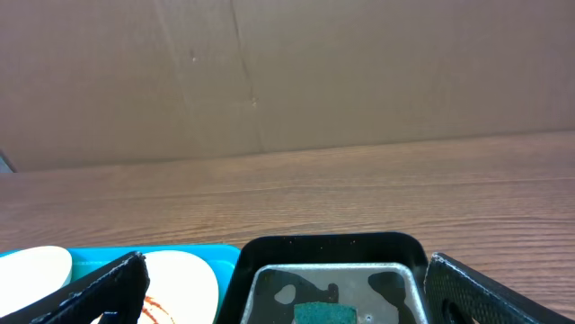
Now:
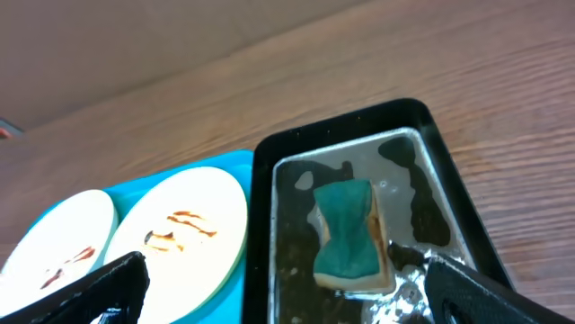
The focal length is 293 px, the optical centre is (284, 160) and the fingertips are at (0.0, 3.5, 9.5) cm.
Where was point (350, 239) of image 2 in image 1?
out of view
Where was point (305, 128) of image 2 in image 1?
[299, 238]
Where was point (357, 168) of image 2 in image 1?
[343, 294]
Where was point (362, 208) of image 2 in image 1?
out of view
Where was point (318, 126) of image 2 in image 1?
[312, 240]
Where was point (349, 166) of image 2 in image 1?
[335, 290]
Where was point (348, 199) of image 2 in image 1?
[329, 322]
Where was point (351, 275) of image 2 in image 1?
out of view
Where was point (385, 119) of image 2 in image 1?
[380, 250]
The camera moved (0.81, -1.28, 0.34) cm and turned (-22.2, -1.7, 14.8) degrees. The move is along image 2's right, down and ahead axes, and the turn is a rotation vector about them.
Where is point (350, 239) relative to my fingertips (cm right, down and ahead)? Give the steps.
Match in image 1: out of view, so can't triangulate
Depth by eye ≈ 24.2 cm
Right of the camera = (x - centre x) * depth / focal length = (350 - 284) * 24.2 / 293 = 5.5 cm
Down from the camera = (y - centre y) * depth / focal length = (239 - 160) * 24.2 / 293 = 6.5 cm
Offset = (right, down, depth) - fingertips = (5.5, 6.5, 24.2) - (0.0, 3.5, 9.5) = (5.5, 3.0, 14.7) cm
Between the fingers? no
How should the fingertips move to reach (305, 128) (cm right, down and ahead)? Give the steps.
Match in image 1: (299, 238)
Lens distortion: small, but the point shifts too little to triangulate reliably
Depth by eye ≈ 32.9 cm
Right of the camera = (x - centre x) * depth / focal length = (305 - 284) * 32.9 / 293 = 2.4 cm
Down from the camera = (y - centre y) * depth / focal length = (128 - 160) * 32.9 / 293 = -3.6 cm
Offset = (right, down, depth) - fingertips = (2.4, -3.6, 32.9) - (0.0, 3.5, 9.5) = (2.4, -7.1, 23.4) cm
Between the fingers? no
